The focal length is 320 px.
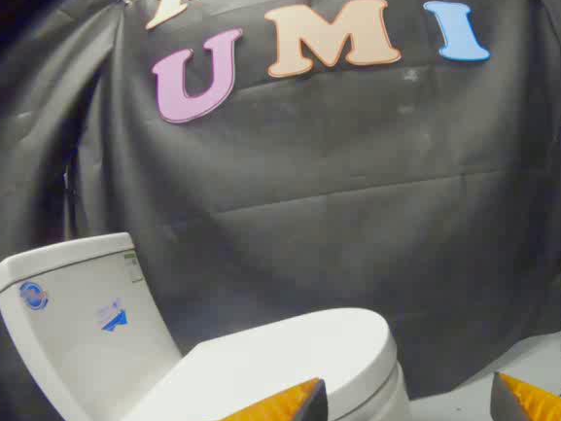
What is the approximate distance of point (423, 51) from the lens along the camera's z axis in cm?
76.6

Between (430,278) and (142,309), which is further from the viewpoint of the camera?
(430,278)

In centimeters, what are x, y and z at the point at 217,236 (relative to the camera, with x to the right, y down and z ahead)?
(-17.9, 7.5, 88.4)

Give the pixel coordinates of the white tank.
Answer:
[74, 309]

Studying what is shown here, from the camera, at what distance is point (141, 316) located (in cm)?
60.5

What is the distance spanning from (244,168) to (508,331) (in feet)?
3.126

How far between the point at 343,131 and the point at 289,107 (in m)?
0.174

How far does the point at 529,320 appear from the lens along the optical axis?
73.8 centimetres

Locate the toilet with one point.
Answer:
(220,377)

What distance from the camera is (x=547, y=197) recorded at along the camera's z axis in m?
0.661

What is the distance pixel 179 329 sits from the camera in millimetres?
932

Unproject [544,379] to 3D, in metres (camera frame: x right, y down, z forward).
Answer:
(0.696, 0.541, 0.532)

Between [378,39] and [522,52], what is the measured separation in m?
0.439

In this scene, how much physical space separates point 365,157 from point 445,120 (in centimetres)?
24.7

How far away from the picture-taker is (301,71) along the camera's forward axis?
83.1cm

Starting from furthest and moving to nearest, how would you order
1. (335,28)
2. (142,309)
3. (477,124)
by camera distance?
1. (335,28)
2. (477,124)
3. (142,309)

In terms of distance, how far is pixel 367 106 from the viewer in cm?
80.1

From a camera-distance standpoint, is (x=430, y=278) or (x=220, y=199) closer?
(x=430, y=278)

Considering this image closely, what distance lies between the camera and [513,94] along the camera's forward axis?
67.3 centimetres
